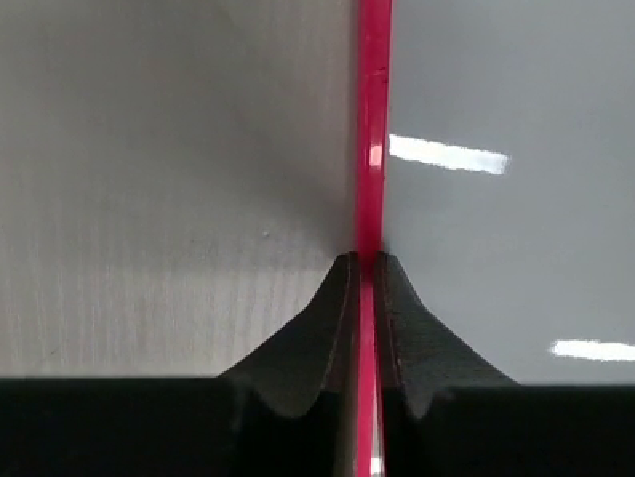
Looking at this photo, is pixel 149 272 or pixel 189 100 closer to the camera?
pixel 189 100

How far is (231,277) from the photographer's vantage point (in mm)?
149

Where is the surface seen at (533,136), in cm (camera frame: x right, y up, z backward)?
(4.8, 2.2, -13.4)

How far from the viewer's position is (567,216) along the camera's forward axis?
0.146 meters

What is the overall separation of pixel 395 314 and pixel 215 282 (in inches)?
2.26

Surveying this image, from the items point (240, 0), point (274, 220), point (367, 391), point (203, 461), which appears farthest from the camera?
point (367, 391)

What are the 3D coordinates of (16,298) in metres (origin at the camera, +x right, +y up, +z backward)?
(-0.067, -0.013, -0.148)

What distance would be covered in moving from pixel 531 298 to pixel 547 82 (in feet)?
0.192

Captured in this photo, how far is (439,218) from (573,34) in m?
0.049

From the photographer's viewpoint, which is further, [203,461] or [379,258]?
[379,258]

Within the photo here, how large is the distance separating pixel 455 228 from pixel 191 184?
60mm

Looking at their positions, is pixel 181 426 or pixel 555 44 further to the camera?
pixel 555 44

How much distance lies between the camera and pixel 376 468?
18.9 centimetres

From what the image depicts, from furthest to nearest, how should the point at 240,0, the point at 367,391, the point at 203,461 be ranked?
1. the point at 367,391
2. the point at 240,0
3. the point at 203,461

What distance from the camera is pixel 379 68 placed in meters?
0.123

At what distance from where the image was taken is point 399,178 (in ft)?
0.451

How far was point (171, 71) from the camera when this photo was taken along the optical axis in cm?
12.2

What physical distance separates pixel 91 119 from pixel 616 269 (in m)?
0.129

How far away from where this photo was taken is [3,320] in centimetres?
15.1

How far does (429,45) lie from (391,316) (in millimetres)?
55

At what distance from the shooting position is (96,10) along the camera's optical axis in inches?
4.51

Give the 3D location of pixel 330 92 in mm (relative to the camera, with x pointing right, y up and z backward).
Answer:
(3, 30, -126)

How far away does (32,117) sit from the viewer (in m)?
0.125
